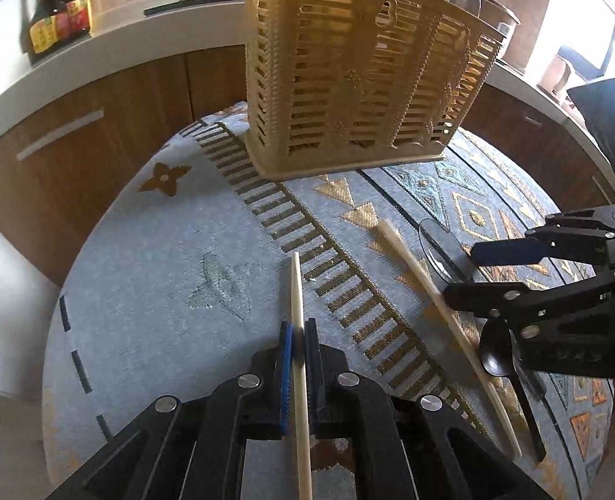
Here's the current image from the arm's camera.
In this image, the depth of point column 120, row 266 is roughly 0.136 metres.
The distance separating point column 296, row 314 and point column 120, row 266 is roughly 0.114 metres.
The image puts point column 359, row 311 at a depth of 0.142 metres.
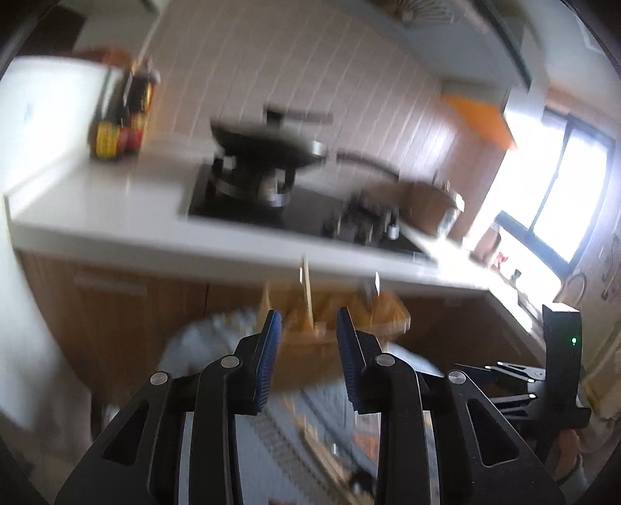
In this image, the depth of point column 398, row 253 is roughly 0.634 metres.
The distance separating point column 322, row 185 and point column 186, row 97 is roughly 0.638 metres.
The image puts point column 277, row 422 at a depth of 0.255 metres.
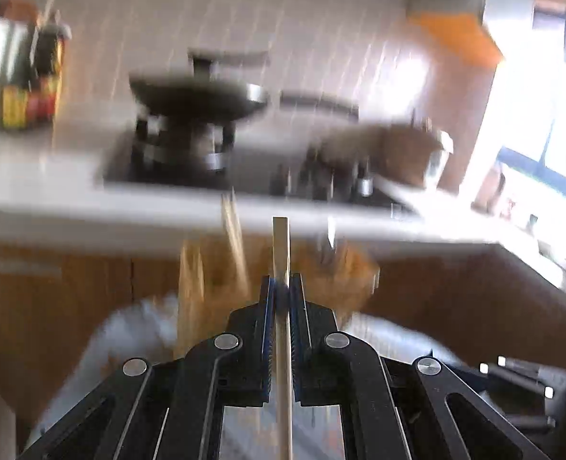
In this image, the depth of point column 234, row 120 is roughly 0.548 metres.
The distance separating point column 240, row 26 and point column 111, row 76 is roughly 0.416 metres.
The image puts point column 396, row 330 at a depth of 0.443 metres.
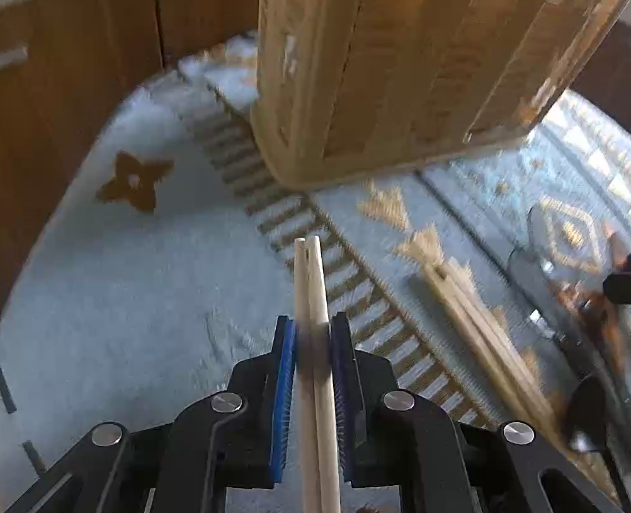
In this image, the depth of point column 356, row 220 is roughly 0.188 metres.
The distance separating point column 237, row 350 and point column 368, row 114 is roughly 0.113 metres.
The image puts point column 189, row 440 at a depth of 0.068 metres.
